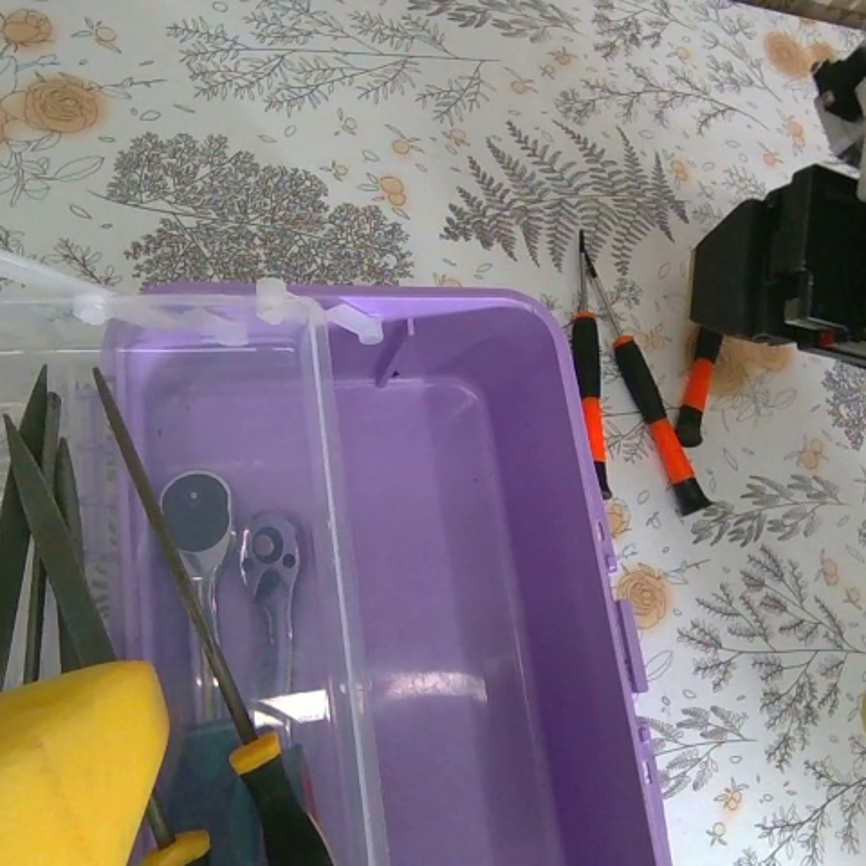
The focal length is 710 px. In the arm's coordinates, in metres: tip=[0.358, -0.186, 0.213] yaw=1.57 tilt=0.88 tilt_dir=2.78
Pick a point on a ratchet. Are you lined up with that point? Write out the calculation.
Ratchet: pixel (271, 556)
Going straight down, the gripper lands at: (362, 694)
Gap right in the picture ≈ -0.021 m
Gap up in the picture ≈ 0.047 m
Picture right, in the arm's axes = (cos(yaw), sin(yaw)) = (cos(1.57), sin(1.57)) = (0.001, 1.000)
Picture up, in the arm's axes = (-sin(yaw), cos(yaw)) = (-1.000, 0.001)
Move = gap right × picture right + gap up × picture up = -0.021 × (0.001, 1.000) + 0.047 × (-1.000, 0.001) = (-0.047, -0.021) m
Target = tip + move = (0.358, -0.186) + (-0.047, -0.021) = (0.311, -0.207) m
Distance to move = √((-0.047)² + (-0.021)²) = 0.051 m
Lined up (within 0.02 m)? 0.051 ≥ 0.02, so no
